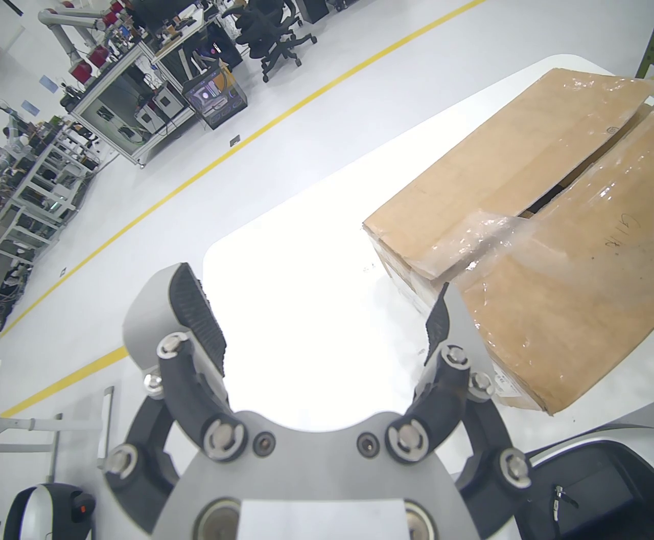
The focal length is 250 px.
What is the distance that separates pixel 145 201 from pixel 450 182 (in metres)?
3.075

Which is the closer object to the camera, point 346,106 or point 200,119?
point 346,106

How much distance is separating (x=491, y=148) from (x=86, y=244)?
3.920 m

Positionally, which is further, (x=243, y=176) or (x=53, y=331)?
(x=53, y=331)

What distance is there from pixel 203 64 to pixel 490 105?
314.2 centimetres

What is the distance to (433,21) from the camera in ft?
5.908

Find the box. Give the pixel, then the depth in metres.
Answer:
(535, 229), 0.207 metres

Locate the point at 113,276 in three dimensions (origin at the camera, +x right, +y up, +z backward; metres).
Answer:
(-1.857, -0.036, -2.139)

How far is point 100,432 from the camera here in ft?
4.628

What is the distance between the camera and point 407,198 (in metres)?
0.280

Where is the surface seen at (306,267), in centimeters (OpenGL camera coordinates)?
(-2.4, 1.1, -50.5)

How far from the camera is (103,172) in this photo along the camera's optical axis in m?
3.806

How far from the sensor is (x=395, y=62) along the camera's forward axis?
1745 mm

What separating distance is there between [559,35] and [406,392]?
90.41 inches

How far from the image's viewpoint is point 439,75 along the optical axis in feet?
4.908

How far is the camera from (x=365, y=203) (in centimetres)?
50.6

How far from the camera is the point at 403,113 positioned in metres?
1.479

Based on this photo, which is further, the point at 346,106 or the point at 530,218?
the point at 346,106
